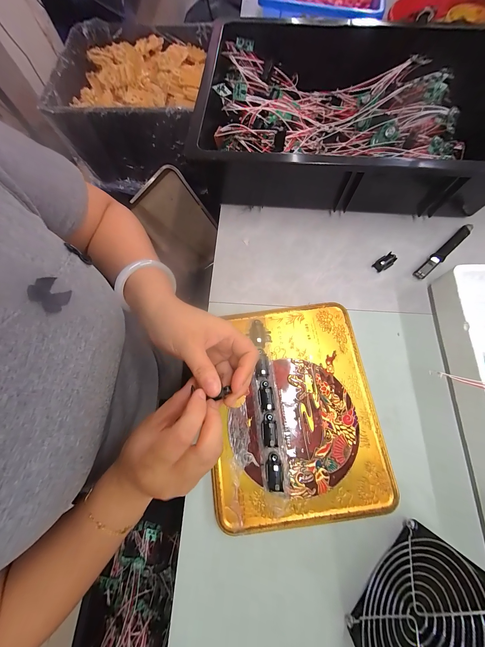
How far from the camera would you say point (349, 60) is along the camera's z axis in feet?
1.414

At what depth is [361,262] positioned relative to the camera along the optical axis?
1.140ft

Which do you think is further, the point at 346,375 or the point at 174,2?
the point at 174,2

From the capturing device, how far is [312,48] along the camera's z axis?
423 millimetres

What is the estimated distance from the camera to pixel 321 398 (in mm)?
277

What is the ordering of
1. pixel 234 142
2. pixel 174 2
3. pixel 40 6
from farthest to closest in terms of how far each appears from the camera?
pixel 40 6, pixel 174 2, pixel 234 142

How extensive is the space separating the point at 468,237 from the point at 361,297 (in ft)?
0.635

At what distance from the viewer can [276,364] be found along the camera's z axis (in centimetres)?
29.0

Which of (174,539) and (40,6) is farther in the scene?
(40,6)

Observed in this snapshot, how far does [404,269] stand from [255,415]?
0.969 feet

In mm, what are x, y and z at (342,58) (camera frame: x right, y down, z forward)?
(182, -485, 428)

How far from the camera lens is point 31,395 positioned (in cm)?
15.6

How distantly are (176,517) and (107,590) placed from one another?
1.041 feet

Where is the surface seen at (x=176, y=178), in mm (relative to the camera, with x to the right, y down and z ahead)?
(-215, -476, 768)

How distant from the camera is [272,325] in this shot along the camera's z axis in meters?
0.306

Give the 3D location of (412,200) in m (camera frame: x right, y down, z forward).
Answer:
(0.260, -0.187, 0.357)

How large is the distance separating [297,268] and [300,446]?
23.6 centimetres

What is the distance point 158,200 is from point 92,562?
913 millimetres

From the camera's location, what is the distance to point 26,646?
20.1cm

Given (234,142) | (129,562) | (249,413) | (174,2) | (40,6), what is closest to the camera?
(249,413)

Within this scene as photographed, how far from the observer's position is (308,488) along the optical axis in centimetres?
25.1

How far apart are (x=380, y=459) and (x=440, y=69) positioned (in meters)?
0.580

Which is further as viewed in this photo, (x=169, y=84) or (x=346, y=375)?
(x=169, y=84)
